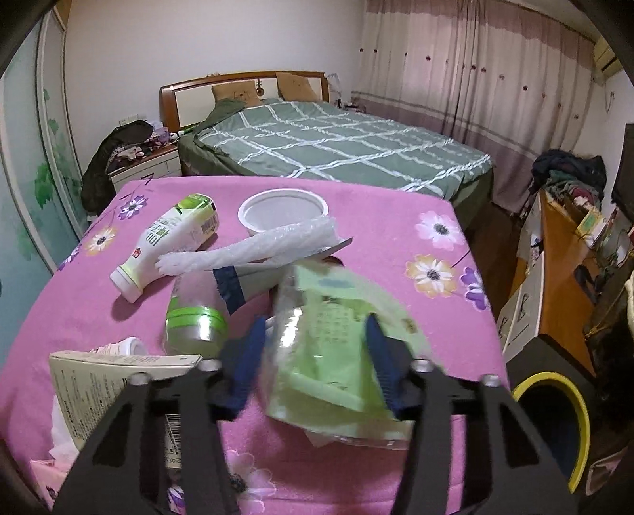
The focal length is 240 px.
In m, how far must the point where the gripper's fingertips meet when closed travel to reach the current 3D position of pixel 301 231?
0.061

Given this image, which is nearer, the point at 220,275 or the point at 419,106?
the point at 220,275

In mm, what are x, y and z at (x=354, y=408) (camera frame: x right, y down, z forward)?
(17, 65, 90)

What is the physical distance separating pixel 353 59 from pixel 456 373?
143.74 inches

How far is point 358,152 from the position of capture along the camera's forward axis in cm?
111.9

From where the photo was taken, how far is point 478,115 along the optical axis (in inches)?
73.31

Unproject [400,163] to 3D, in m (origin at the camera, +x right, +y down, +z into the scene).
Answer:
(0.402, -0.449, 1.030)

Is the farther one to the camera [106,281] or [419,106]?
[419,106]

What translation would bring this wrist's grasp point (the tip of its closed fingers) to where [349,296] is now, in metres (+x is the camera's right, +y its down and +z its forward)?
(0.019, -0.015, 0.007)

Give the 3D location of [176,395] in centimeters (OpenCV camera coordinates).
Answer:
(-4.4, 4.4, 6.0)

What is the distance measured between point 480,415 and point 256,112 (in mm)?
2186

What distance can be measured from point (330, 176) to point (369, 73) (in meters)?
2.820

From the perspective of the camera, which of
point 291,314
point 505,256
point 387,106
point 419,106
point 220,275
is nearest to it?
point 291,314

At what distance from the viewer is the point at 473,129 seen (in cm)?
197.8

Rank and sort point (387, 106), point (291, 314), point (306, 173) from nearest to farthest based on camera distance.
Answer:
point (291, 314)
point (306, 173)
point (387, 106)

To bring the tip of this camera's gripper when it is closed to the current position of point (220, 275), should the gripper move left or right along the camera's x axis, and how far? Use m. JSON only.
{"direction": "left", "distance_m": 0.074}

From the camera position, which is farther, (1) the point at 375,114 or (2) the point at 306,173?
(1) the point at 375,114

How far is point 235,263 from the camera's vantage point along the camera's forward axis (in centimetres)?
17.0

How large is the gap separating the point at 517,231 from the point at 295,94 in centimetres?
269.7

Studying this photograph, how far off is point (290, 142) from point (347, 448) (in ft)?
4.381

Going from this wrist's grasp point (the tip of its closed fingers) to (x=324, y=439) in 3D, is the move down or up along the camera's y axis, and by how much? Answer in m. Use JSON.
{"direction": "down", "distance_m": 0.079}

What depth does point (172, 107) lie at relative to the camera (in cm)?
153.3

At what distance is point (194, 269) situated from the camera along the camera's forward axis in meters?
0.170

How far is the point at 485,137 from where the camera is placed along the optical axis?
1903 mm

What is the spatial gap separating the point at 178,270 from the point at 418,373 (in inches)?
6.89

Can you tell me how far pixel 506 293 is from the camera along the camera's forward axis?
1266 millimetres

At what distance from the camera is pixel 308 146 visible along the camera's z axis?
3.863ft
